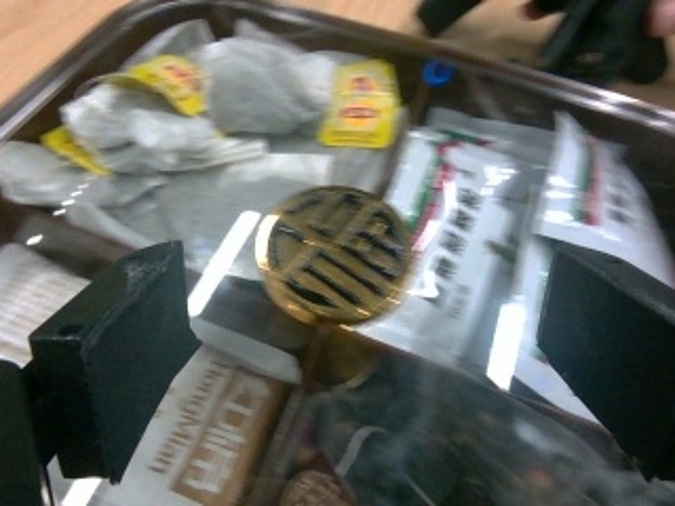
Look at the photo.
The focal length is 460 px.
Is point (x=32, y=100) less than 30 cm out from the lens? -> Yep
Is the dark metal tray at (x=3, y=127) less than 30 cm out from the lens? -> Yep
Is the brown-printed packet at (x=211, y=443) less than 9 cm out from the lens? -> Nope
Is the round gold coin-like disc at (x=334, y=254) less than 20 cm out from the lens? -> Yep
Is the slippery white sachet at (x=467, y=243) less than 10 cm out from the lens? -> Nope
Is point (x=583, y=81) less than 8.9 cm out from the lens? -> Nope
